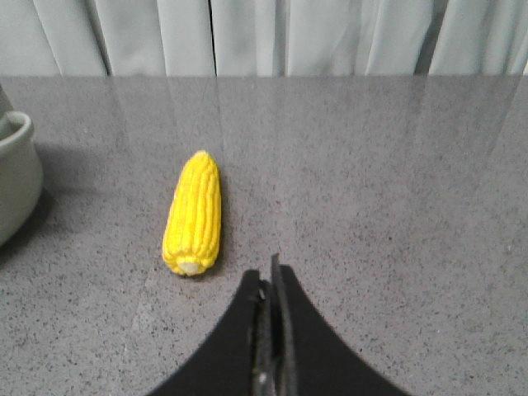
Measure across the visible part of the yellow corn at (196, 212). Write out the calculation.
Real span ≈ 4.9 cm
Edges: (169, 211), (220, 214)
Apparent span = √((220 − 169)² + (214 − 211)²) = 51 px
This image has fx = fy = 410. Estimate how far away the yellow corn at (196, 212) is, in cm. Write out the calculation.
Depth = focal length × real span / apparent span = 410 × 4.9 / 51 = 39.4 cm
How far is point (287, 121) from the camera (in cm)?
60.8
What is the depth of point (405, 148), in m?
0.55
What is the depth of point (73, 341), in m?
0.33
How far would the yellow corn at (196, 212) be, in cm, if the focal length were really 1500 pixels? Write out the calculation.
Depth = focal length × real span / apparent span = 1500 × 4.9 / 51 = 144.1 cm
